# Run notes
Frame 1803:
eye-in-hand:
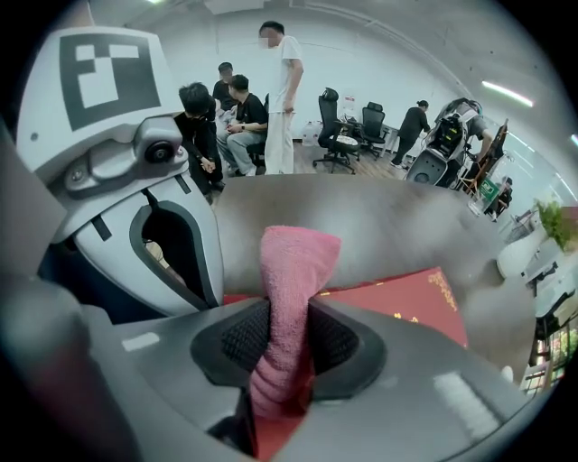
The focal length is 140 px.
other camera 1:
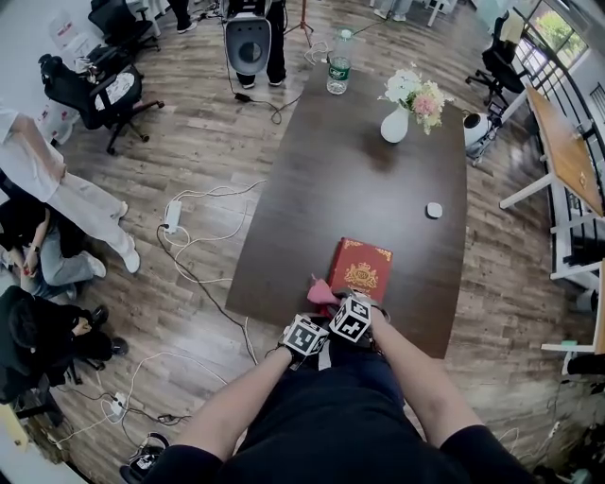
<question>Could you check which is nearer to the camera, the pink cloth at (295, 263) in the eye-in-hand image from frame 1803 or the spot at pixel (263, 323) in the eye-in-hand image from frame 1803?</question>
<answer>spot at pixel (263, 323) in the eye-in-hand image from frame 1803</answer>
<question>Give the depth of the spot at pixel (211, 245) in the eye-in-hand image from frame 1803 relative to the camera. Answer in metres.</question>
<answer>0.097</answer>
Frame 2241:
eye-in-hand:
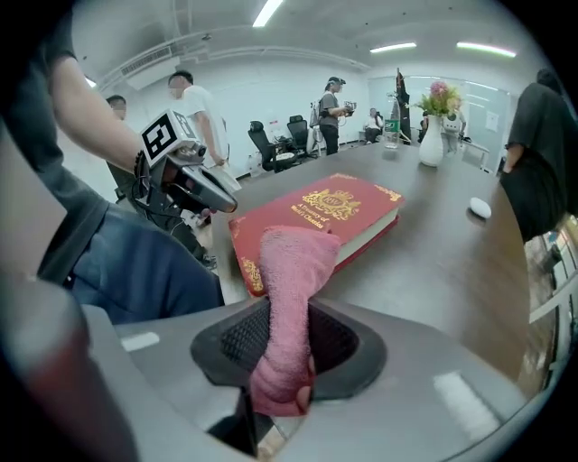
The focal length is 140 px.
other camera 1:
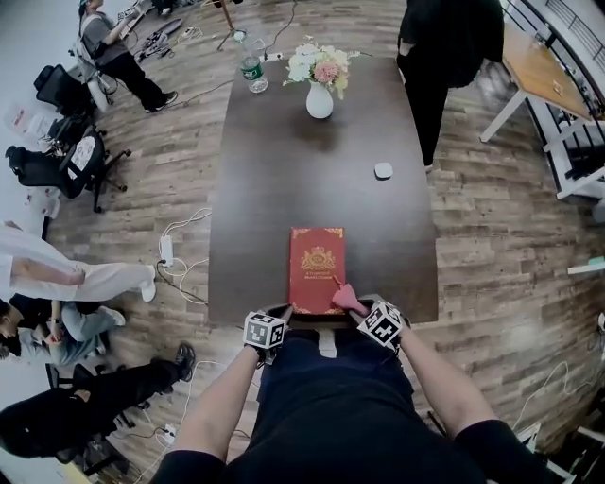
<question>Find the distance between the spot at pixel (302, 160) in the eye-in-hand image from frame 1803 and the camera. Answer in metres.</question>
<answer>2.117</answer>
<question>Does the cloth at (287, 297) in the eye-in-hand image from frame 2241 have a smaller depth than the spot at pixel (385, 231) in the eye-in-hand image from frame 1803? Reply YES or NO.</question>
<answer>YES</answer>
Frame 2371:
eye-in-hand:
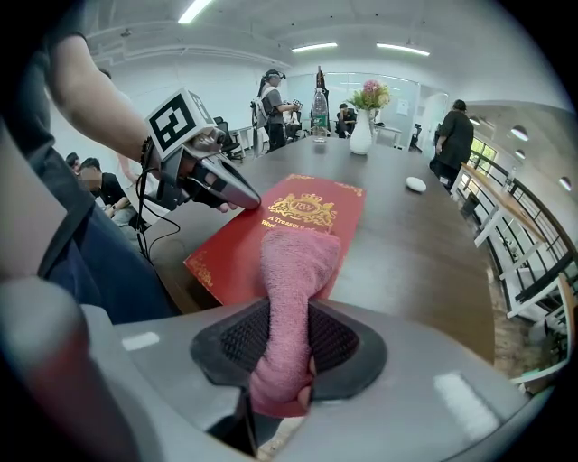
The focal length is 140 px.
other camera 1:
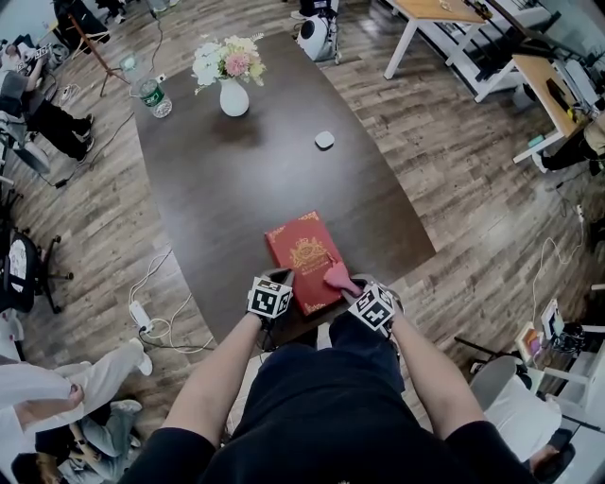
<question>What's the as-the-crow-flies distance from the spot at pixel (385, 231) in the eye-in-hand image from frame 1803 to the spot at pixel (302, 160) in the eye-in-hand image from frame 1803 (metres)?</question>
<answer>2.237</answer>
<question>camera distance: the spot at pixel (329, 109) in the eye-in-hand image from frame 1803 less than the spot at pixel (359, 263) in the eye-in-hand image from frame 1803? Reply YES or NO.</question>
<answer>NO</answer>
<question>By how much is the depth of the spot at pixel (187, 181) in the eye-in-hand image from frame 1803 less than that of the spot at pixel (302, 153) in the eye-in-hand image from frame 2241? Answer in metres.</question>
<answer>3.061</answer>
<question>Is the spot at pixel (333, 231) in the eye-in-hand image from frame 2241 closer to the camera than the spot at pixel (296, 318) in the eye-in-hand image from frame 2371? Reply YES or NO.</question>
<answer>NO</answer>
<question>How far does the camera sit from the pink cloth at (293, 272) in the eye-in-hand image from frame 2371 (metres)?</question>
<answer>0.103</answer>
